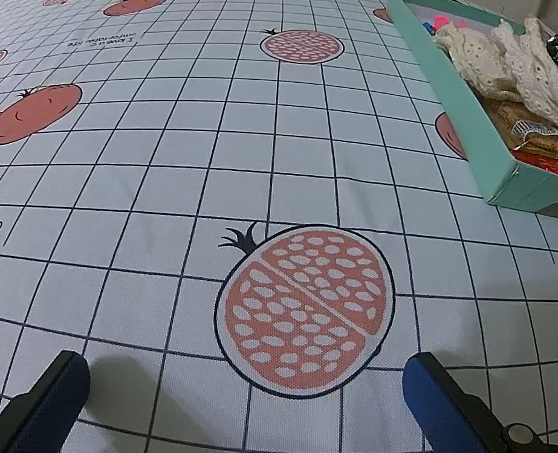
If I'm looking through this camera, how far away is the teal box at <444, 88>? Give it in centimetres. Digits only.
21.9
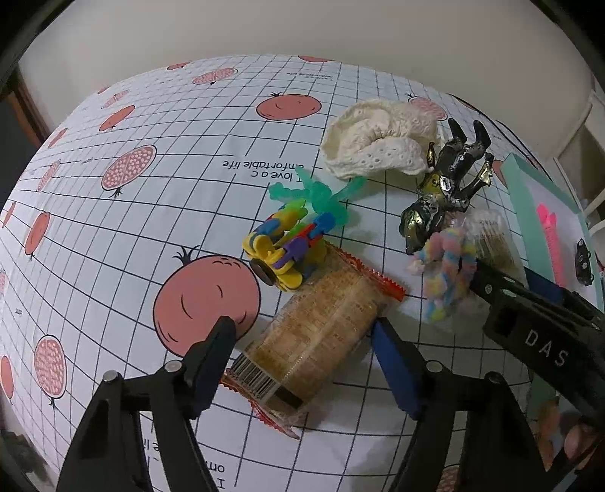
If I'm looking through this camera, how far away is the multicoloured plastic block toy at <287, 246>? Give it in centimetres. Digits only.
10.6
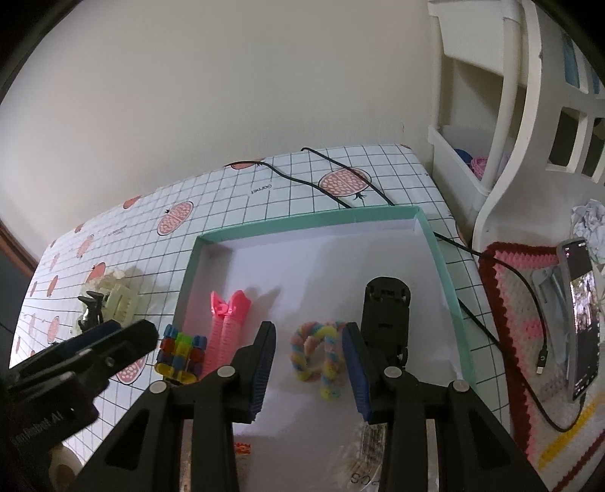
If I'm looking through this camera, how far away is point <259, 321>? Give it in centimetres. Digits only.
19.6
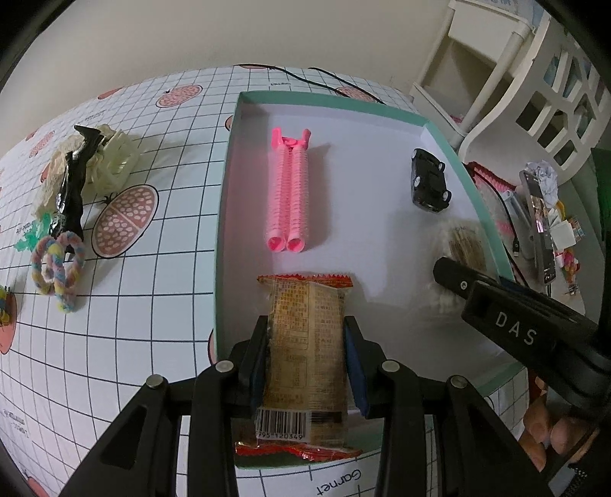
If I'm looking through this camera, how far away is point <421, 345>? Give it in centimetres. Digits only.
14.2
